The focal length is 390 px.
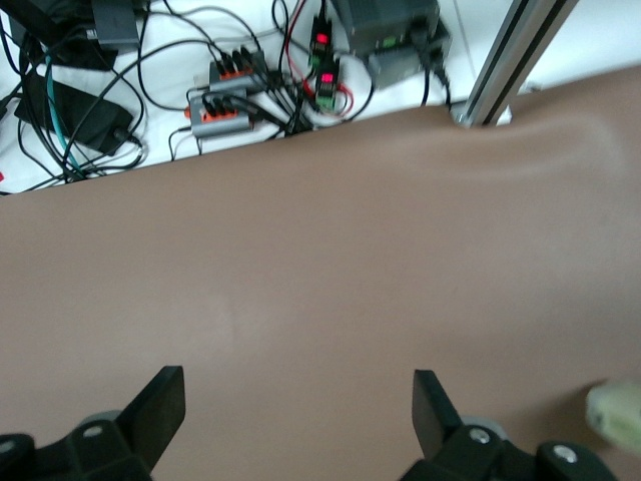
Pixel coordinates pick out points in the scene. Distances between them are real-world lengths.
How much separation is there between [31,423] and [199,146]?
49.1cm

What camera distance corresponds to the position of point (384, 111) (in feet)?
1.954

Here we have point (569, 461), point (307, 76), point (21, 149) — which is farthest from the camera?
point (21, 149)

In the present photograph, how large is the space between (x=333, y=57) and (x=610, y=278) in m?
0.511

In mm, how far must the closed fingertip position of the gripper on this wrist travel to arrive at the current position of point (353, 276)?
396

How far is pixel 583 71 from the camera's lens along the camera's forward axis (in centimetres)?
56.8

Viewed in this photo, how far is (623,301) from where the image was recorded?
19.99 inches

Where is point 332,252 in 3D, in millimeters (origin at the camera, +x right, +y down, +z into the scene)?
(12, 10, 565)

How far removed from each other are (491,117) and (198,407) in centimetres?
58.0

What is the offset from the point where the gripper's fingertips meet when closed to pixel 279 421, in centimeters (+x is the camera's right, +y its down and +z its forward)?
(-5.0, 18.2, 37.1)

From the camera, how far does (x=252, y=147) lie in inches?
23.85

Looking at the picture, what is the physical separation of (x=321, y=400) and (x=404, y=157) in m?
0.365

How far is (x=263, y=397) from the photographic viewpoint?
54.3 centimetres

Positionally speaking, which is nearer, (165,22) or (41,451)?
(41,451)

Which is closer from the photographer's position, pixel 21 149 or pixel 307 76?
pixel 307 76

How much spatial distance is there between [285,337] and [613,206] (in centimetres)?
48.7

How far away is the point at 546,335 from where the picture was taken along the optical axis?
0.512 m

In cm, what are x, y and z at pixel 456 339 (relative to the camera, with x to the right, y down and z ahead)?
(18.0, 12.8, 52.5)

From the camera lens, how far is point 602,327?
50.6 centimetres

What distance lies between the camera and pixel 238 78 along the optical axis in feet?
1.952

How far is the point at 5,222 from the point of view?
640 millimetres

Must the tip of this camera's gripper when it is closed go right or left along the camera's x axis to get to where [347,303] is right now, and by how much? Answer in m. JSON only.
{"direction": "right", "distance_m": 0.044}

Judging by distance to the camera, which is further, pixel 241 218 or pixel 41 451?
pixel 241 218

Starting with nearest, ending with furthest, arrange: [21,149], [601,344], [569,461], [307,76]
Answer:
[569,461] → [601,344] → [307,76] → [21,149]

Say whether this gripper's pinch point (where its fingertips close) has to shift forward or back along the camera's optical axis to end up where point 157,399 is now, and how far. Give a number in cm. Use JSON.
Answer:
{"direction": "back", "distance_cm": 3.8}

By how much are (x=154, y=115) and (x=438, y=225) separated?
1.614 ft

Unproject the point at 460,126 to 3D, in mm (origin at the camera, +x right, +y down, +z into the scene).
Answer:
(198, -171, 560)
